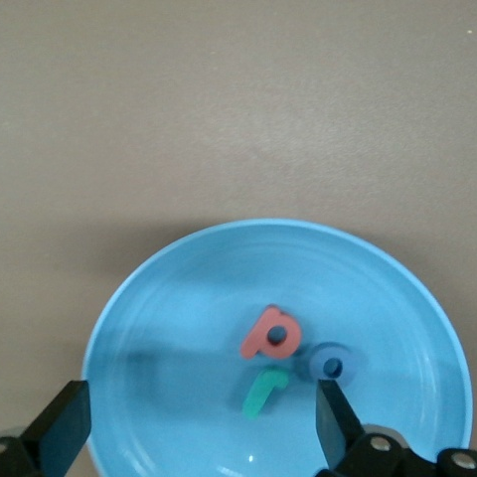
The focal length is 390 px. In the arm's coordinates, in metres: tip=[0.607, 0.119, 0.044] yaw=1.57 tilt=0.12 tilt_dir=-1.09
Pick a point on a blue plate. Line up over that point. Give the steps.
Blue plate: at (171, 380)
Going straight down, the gripper lands at: (218, 345)
Error right in the image ≈ -0.027 m
Error up in the image ≈ -0.021 m
Image right, in the arm's axes = (cos(yaw), sin(yaw)) = (cos(1.57), sin(1.57)) = (0.001, 1.000)
Image up, in the arm's axes = (-sin(yaw), cos(yaw)) = (-1.000, 0.001)
Move = error right × image right + error up × image up = -0.027 × (0.001, 1.000) + (-0.021) × (-1.000, 0.001) = (0.021, -0.027) m
Target = tip + move = (0.607, 0.119) + (0.021, -0.027) = (0.628, 0.092) m
Distance to move = √(0.021² + (-0.027)²) = 0.034 m
Lined up already (within 0.02 m)? 0.034 ≥ 0.02, so no
